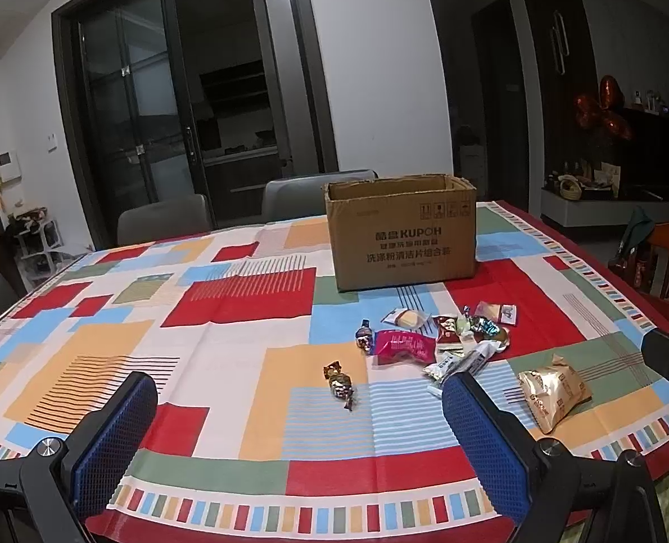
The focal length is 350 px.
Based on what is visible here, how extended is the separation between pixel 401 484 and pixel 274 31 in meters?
2.004

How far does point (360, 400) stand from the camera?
0.345 m

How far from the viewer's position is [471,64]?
314.8 centimetres

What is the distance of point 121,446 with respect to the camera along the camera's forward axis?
0.245 feet

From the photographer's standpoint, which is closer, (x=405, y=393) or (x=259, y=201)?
(x=405, y=393)

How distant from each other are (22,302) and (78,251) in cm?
139.0

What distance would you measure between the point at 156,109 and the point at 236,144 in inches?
92.11

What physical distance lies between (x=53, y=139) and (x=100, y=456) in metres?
2.374

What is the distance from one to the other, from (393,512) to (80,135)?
7.675ft

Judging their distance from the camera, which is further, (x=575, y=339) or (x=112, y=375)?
(x=112, y=375)

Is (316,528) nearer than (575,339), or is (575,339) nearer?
(316,528)

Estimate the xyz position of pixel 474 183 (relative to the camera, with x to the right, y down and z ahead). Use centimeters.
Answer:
(161.3, -99.1, 363.1)

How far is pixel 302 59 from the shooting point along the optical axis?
1.498 metres

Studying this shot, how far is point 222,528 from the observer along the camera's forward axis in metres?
0.215

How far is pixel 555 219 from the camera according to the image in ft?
7.482

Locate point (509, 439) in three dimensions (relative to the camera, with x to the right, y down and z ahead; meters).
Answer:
(0.046, 0.042, 0.073)

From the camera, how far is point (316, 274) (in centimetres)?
63.8

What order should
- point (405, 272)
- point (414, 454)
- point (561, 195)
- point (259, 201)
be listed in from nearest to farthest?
point (414, 454), point (405, 272), point (561, 195), point (259, 201)

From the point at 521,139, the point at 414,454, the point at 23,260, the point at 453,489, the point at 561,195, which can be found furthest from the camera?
the point at 521,139

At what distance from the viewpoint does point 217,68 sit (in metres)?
3.243

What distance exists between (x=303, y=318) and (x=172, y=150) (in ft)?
5.494

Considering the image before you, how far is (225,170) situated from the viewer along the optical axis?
11.747 feet

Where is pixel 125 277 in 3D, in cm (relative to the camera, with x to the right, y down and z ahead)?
(-52.8, 1.4, 76.0)
